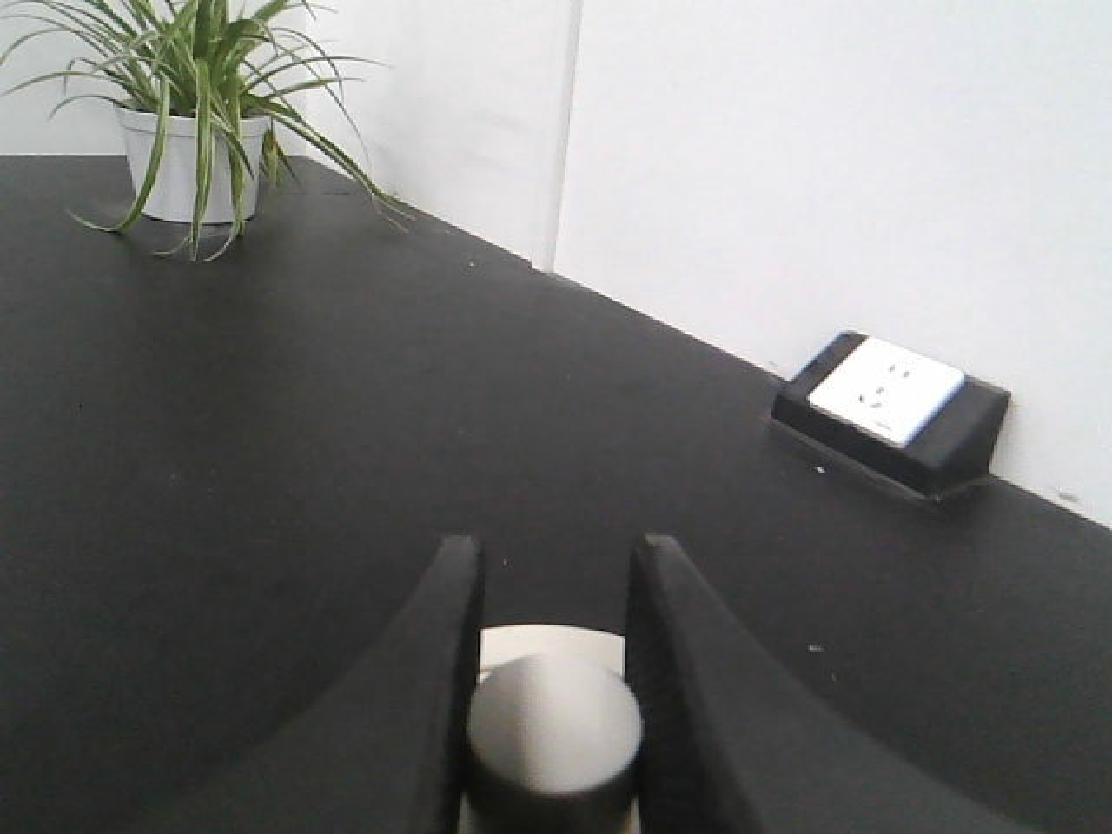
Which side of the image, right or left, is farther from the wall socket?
left
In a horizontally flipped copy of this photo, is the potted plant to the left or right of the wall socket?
right
